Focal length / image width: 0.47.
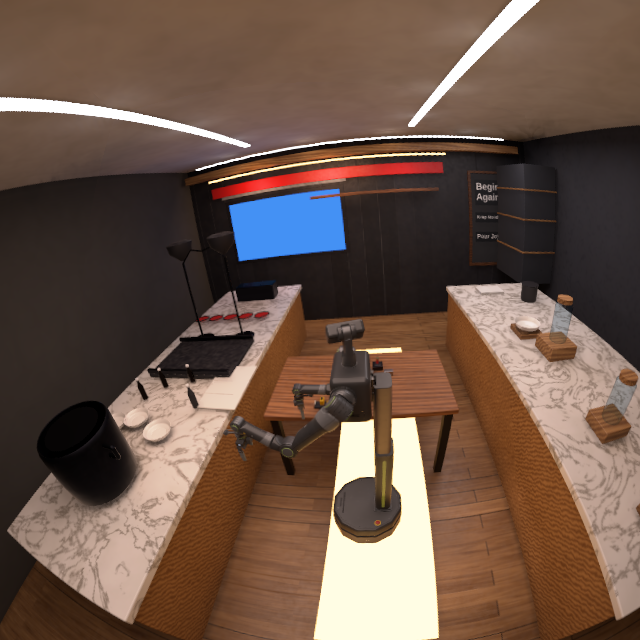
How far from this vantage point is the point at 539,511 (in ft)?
4.462

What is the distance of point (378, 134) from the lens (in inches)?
157.16

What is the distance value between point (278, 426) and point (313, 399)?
359 millimetres

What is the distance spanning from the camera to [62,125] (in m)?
1.133

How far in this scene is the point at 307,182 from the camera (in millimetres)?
4706

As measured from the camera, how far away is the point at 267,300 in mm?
4397

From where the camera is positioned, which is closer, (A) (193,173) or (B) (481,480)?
(B) (481,480)

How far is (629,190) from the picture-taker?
1.821 m

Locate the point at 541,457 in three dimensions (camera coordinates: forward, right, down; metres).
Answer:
(1.485, 1.467, 0.910)

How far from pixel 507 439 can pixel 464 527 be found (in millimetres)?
809

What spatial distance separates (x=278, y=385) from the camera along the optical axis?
261.4cm

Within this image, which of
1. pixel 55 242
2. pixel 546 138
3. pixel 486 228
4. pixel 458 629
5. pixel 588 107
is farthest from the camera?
pixel 486 228

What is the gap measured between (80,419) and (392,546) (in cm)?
234.2

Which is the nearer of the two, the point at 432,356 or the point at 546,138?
the point at 432,356

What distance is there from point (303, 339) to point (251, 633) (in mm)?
4168

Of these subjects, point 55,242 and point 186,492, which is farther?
point 55,242

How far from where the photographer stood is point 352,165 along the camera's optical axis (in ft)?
14.957

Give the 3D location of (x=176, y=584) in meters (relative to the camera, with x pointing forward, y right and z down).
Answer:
(1.144, -0.837, 1.543)

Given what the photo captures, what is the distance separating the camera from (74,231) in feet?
8.353

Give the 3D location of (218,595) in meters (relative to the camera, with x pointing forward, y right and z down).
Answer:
(1.479, -0.745, 2.021)

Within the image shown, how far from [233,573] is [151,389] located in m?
1.794

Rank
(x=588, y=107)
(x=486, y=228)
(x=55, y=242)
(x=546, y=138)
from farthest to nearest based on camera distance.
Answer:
(x=486, y=228) > (x=546, y=138) > (x=55, y=242) > (x=588, y=107)

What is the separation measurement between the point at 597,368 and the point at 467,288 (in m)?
2.220
